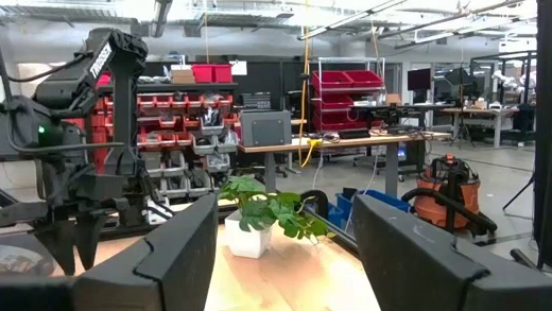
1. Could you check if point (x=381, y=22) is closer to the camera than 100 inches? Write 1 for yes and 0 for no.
0
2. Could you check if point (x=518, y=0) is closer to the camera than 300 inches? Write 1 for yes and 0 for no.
1
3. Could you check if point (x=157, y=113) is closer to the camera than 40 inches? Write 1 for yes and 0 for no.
0
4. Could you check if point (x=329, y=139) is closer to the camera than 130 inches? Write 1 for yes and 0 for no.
1
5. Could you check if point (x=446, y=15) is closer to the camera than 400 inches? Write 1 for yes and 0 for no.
1
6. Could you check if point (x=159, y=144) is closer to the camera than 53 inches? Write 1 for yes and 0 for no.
0
